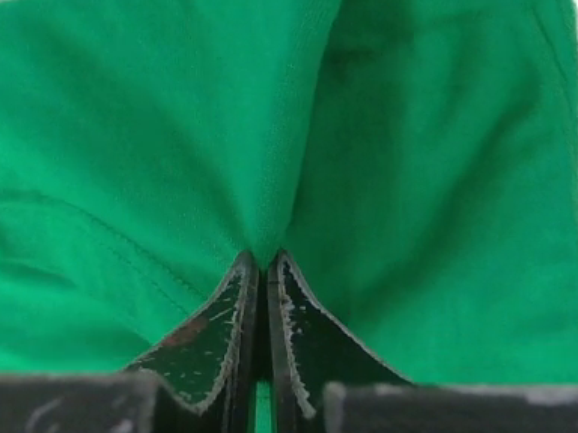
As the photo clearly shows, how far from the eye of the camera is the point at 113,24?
0.517ft

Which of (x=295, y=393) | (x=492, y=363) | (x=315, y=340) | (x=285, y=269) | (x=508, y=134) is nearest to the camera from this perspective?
(x=295, y=393)

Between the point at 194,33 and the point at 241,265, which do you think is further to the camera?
the point at 194,33

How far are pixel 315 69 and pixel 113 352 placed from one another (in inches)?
4.57

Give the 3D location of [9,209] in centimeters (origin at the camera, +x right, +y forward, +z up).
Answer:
(-8.9, 18.5, 0.2)

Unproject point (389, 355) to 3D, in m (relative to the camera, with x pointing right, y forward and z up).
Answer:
(0.029, 0.177, -0.041)

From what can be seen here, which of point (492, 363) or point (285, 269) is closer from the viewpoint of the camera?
point (285, 269)

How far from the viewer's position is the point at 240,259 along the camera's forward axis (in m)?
0.135

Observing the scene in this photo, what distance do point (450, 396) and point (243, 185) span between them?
0.437 feet

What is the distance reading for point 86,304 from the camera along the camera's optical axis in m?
0.193

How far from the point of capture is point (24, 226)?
0.613 feet

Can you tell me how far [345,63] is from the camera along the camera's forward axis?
149mm

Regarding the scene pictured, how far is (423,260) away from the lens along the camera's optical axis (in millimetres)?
164

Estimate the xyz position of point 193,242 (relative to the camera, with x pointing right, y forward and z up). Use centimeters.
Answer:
(-2.8, 17.4, -0.8)

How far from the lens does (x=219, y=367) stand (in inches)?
3.11

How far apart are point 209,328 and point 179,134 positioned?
0.085 meters

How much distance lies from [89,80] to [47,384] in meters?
0.145

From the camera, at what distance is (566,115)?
0.144 m

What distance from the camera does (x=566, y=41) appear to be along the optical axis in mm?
137

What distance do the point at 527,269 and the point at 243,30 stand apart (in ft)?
0.326

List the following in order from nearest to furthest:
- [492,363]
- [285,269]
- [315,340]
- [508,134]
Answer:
[315,340] → [285,269] → [508,134] → [492,363]

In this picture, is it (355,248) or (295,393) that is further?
(355,248)

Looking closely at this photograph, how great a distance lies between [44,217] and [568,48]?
0.156 m
